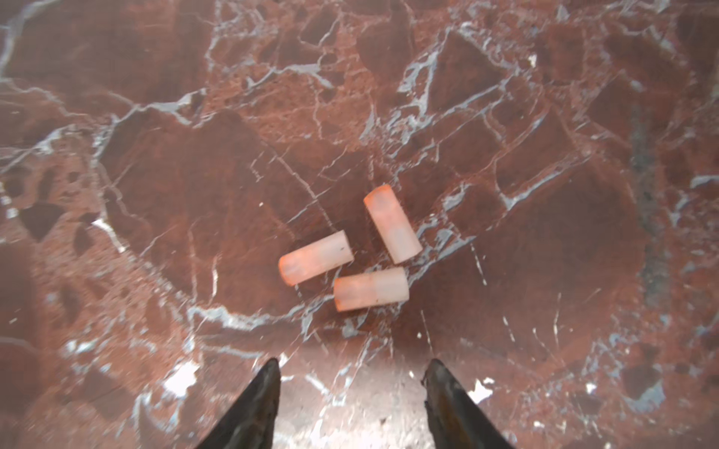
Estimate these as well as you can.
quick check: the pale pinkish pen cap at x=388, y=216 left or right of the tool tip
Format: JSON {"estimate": "right"}
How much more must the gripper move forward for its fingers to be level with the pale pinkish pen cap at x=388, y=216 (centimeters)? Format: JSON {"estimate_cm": 5.3}
